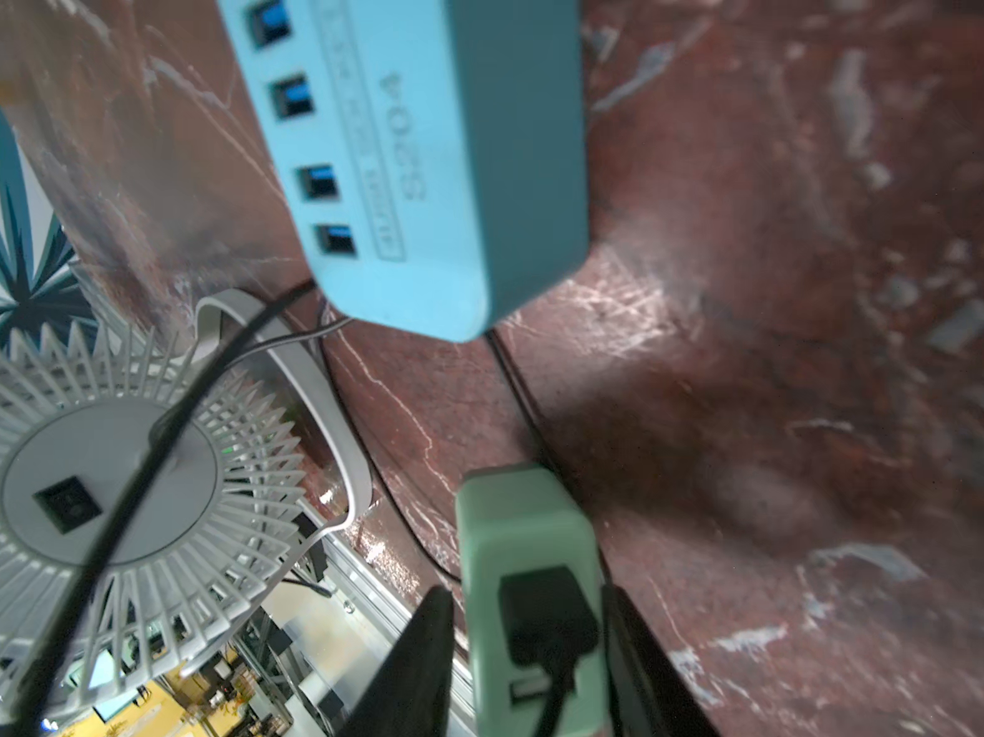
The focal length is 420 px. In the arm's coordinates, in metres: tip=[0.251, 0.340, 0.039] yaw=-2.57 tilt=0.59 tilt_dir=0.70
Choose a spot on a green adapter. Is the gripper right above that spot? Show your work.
Green adapter: at (521, 519)
Going straight down, the gripper lands at: (527, 609)
Error right in the picture ≈ -0.004 m
Error up in the picture ≈ 0.022 m
Picture right, in the arm's axes = (cos(yaw), sin(yaw)) = (cos(-2.57), sin(-2.57)) = (-0.841, -0.541)
Picture up, in the arm's axes = (-sin(yaw), cos(yaw)) = (0.541, -0.841)
Move = error right × picture right + error up × picture up = -0.004 × (-0.841, -0.541) + 0.022 × (0.541, -0.841) = (0.015, -0.016) m
New position = tip + move = (0.251, 0.340) + (0.015, -0.016) = (0.266, 0.324) m
Length of the move = √(0.015² + (-0.016)²) = 0.022 m
Lined up (within 0.02 m)? 0.022 ≥ 0.02, so no
